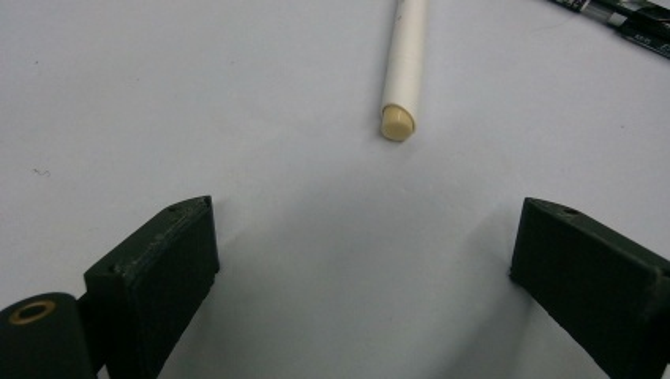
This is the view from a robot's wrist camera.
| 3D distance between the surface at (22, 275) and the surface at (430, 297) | 12.1 cm |
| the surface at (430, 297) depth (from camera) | 10.0 cm |
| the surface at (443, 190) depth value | 11.4 cm |
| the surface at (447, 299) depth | 10.0 cm |
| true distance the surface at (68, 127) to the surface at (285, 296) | 10.1 cm |
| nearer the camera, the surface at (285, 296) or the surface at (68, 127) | The surface at (285, 296) |
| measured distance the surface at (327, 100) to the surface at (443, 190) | 5.4 cm |
